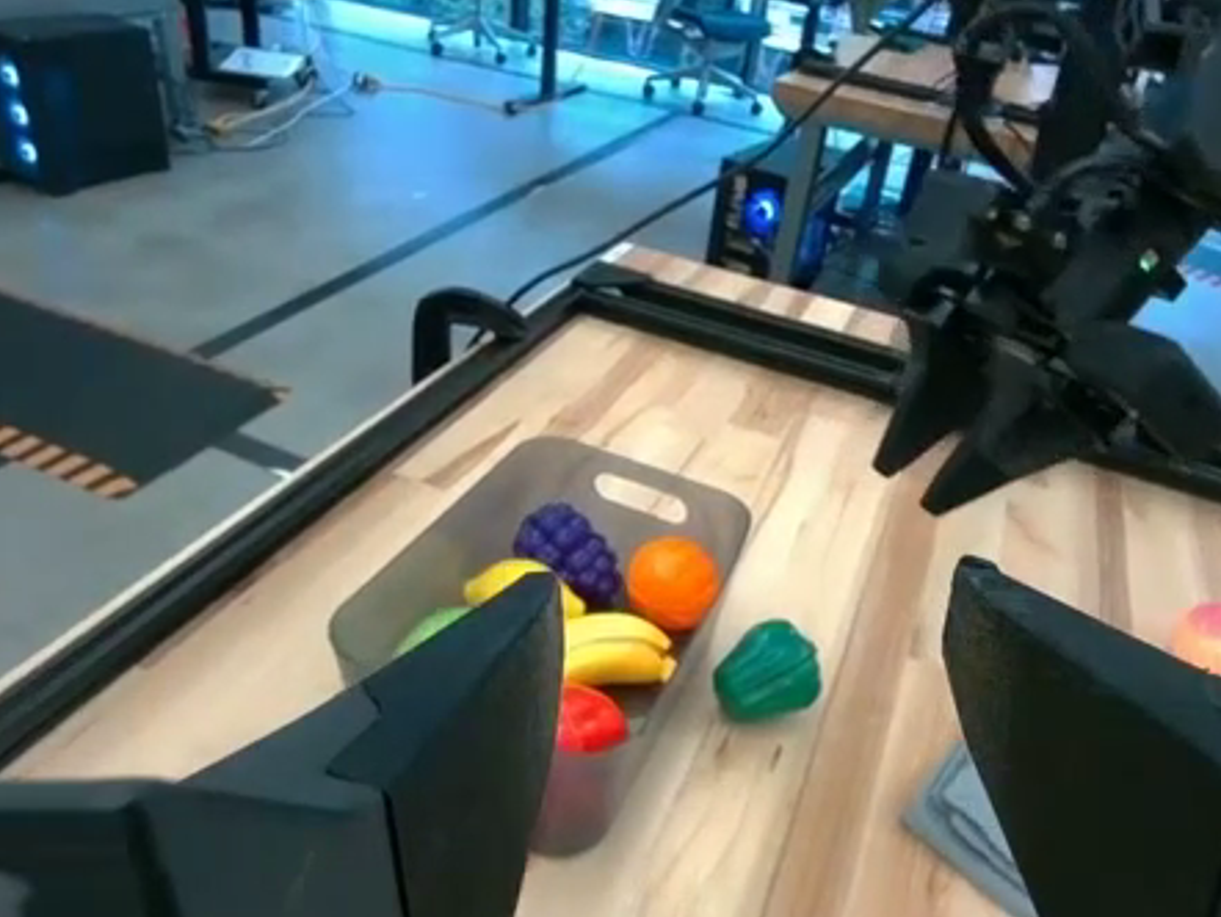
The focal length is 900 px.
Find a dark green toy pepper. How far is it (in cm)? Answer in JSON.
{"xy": [763, 678], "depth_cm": 44.7}
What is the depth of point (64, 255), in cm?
269.4
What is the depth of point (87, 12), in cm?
330.4
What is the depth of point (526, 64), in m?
5.305
